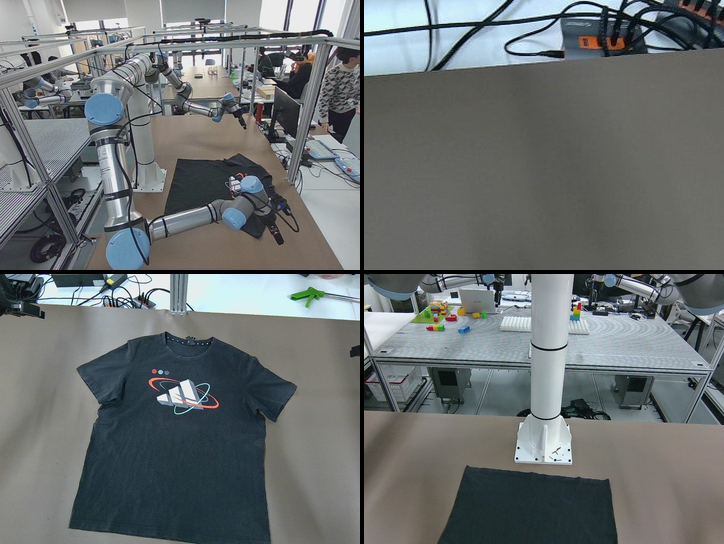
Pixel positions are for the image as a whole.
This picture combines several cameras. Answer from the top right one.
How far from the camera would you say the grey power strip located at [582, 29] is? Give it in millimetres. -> 523 millimetres
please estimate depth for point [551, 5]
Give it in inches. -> 21.5 inches
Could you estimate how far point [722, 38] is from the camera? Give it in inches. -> 20.4 inches
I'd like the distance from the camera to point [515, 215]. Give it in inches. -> 15.0 inches
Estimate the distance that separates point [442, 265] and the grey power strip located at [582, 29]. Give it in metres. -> 0.292 metres
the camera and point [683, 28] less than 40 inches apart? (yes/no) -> Yes
